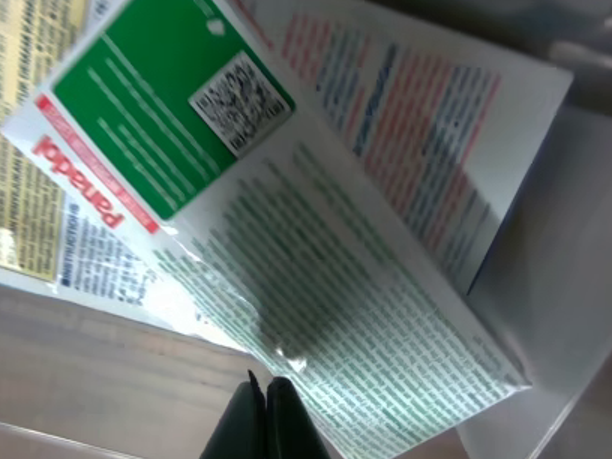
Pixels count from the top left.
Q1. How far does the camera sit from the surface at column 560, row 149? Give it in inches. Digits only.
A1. 6.2

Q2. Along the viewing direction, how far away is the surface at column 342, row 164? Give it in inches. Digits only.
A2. 3.8

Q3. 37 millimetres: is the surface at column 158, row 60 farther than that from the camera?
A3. Yes.

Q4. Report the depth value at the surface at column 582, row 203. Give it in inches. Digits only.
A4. 6.5

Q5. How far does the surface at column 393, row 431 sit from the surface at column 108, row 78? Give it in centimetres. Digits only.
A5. 10.2

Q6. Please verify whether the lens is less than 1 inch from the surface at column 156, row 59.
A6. No.

